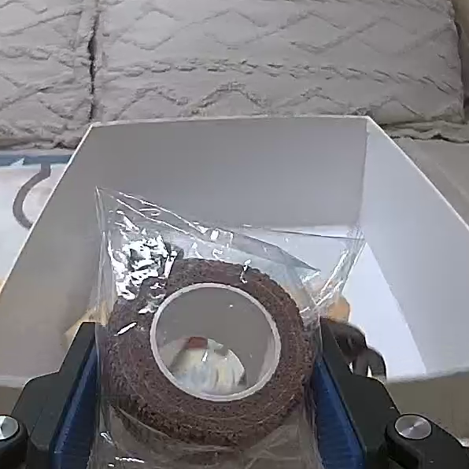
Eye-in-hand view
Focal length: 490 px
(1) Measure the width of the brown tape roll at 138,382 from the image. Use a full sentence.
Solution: To grasp the brown tape roll at 138,382, the gripper must open about 4.3 centimetres.
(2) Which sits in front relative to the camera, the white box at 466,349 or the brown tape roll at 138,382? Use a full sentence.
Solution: Out of the white box at 466,349 and the brown tape roll at 138,382, closest to the camera is the brown tape roll.
